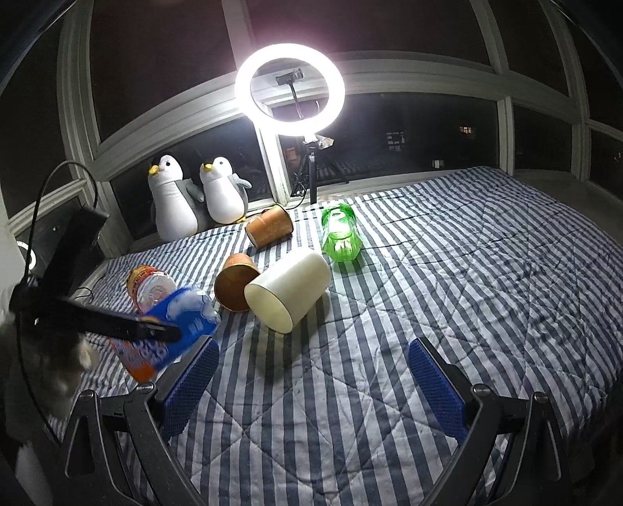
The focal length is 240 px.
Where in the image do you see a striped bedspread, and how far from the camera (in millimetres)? <428, 292>, 295 mm
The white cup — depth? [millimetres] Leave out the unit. 267
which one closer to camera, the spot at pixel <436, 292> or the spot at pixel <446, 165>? spot at pixel <436, 292>
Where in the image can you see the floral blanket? not in this picture
